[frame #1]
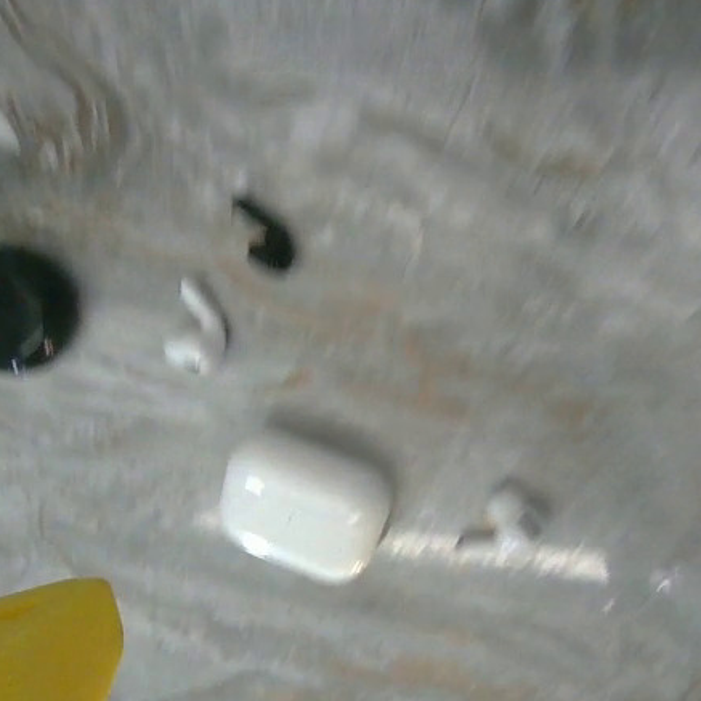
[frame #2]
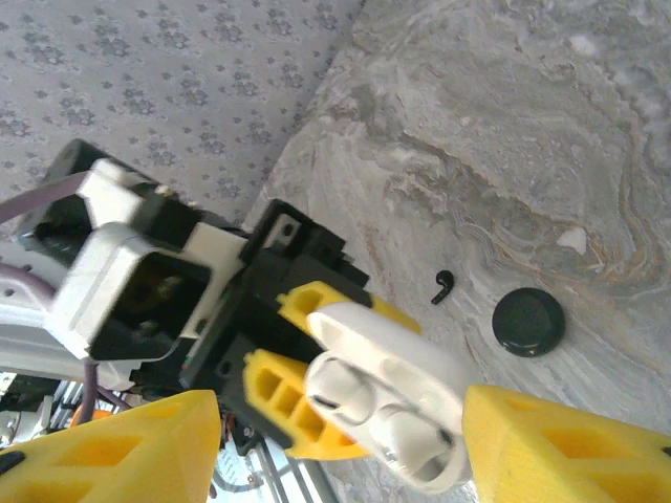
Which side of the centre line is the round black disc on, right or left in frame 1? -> left
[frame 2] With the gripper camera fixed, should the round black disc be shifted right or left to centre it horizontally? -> left
